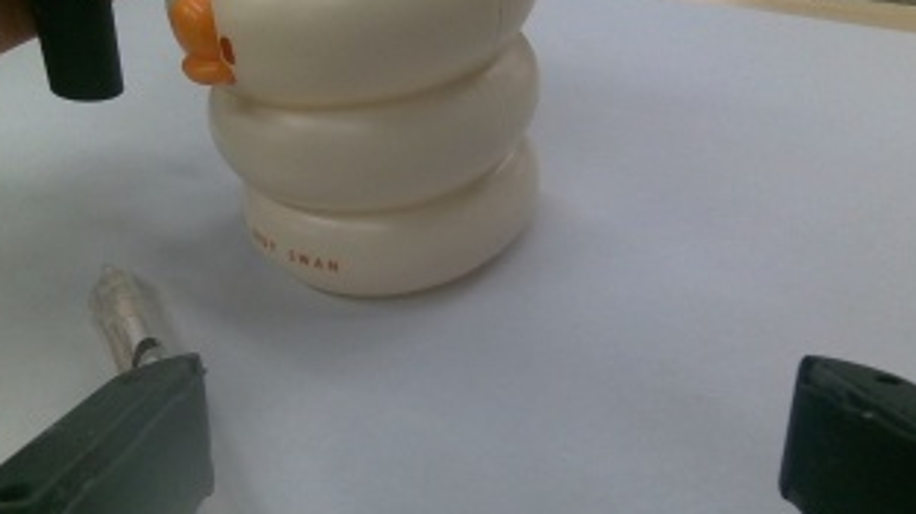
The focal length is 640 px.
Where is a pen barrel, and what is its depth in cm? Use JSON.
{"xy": [71, 45], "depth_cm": 21.6}
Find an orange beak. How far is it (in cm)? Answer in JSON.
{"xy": [209, 51], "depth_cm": 15.2}
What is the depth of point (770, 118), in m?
0.262
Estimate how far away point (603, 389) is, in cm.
17.1
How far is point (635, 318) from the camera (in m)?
0.189
